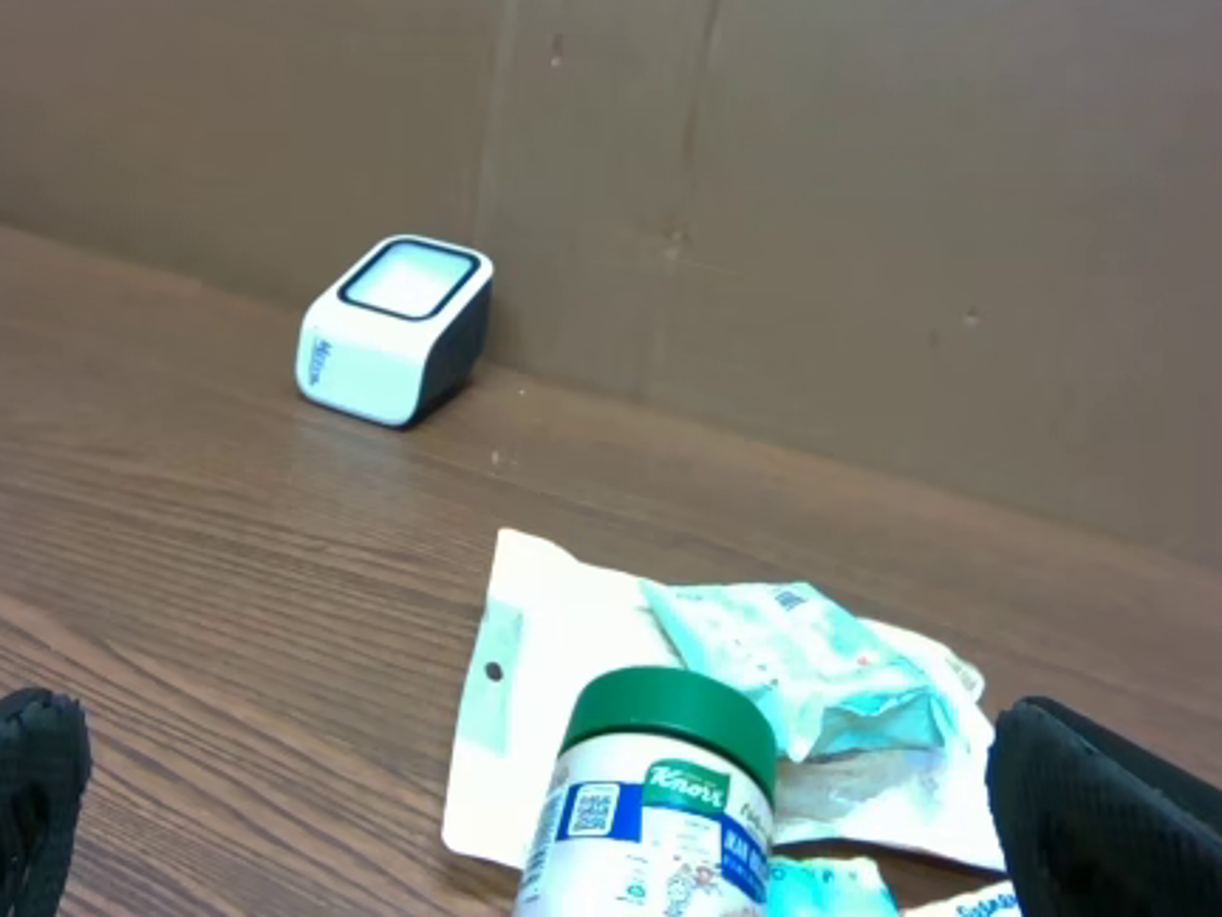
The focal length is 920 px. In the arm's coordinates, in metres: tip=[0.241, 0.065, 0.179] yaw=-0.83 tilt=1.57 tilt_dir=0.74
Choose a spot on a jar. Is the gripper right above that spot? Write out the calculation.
Jar: pixel (646, 791)
Going straight down, the gripper lands: below the picture
Gap right in the picture ≈ 0.041 m
Gap up in the picture ≈ 0.107 m
Picture right, in the arm's axes = (cos(yaw), sin(yaw)) = (cos(-0.83), sin(-0.83)) = (0.675, -0.738)
Picture up, in the arm's axes = (-sin(yaw), cos(yaw)) = (0.738, 0.675)
Move = gap right · picture right + gap up · picture up = 0.041 · (0.675, -0.738) + 0.107 · (0.738, 0.675) = (0.107, 0.042) m
New position = tip + move = (0.241, 0.065) + (0.107, 0.042) = (0.348, 0.107) m
Distance to move = √(0.107² + 0.042²) = 0.115 m
Lined up (within 0.02 m)? 0.115 ≥ 0.02, so no
